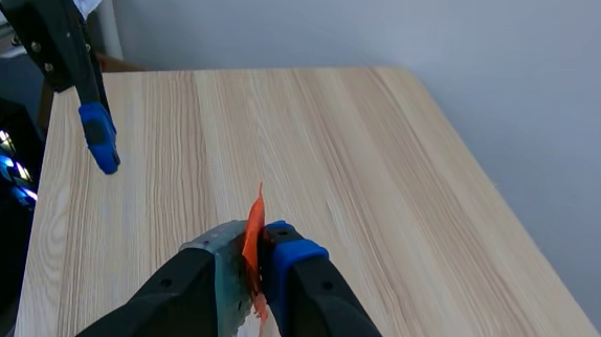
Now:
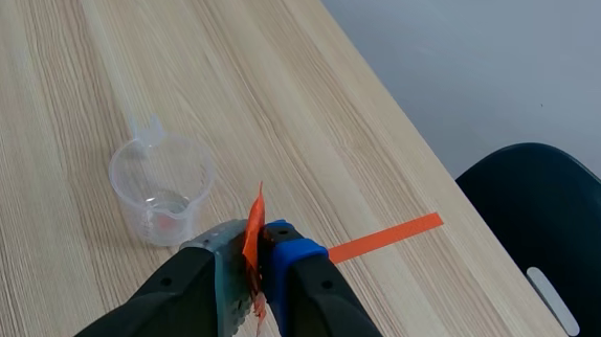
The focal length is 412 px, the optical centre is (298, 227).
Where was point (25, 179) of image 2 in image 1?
out of view
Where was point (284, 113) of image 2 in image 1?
[414, 285]
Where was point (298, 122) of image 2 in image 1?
[431, 299]
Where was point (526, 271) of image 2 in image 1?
out of view
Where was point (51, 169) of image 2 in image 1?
out of view
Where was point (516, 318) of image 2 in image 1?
out of view
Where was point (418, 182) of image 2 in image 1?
out of view
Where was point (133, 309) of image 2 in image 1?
on the gripper
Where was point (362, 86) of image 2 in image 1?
[511, 250]
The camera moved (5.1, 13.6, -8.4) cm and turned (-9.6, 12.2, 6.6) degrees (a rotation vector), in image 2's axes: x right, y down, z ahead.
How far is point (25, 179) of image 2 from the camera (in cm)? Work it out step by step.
In image 1: out of view, so can't triangulate
Depth by eye ≈ 43.4 cm
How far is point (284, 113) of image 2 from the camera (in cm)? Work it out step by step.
In image 1: (414, 285)
Lens distortion: small
With the camera's turn undone = (414, 285) rotated by (9.6, -12.2, -6.6) degrees = (325, 206)
Parallax in y = 206 - 113 = 93 px
Pixels from centre = 206 - 227 = -21 px
Depth = (focal length × move down - pixels from centre × move ahead) / parallax = (412 × 13.6 - (-21) × (-8.4)) / 93 = (5603.2 - 176.4) / 93 = 5426.8 / 93 = 58.4 cm
